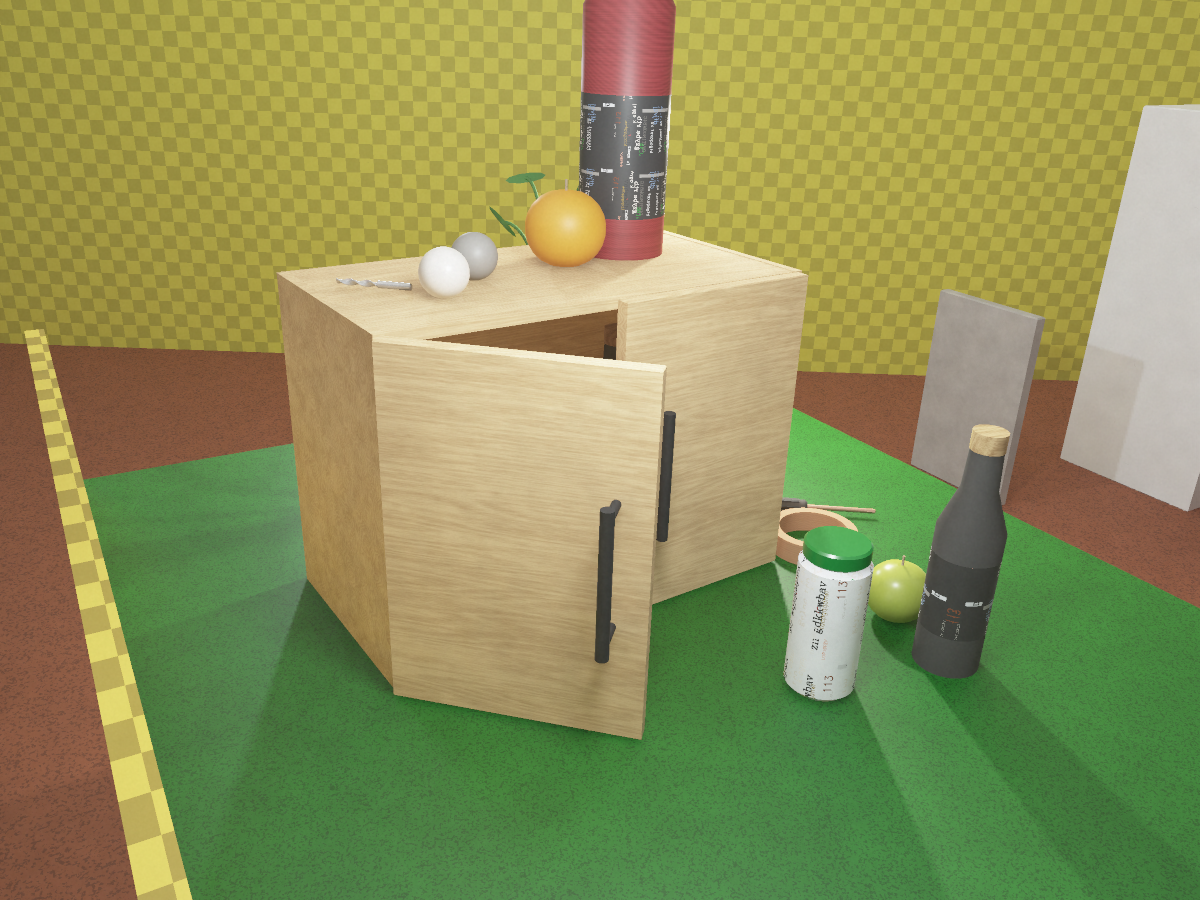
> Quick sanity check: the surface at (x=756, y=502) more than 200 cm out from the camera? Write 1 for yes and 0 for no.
0
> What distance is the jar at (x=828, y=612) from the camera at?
around 82.3 cm
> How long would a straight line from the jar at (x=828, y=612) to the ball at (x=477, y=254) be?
around 42.9 cm
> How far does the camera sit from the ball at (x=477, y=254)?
around 86.8 cm
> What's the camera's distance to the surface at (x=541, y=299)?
around 84.3 cm
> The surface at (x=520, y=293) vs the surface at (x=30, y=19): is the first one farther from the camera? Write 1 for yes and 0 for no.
0
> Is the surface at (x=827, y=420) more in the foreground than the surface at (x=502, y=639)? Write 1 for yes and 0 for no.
0
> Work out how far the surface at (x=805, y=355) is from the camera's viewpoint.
around 393.4 cm
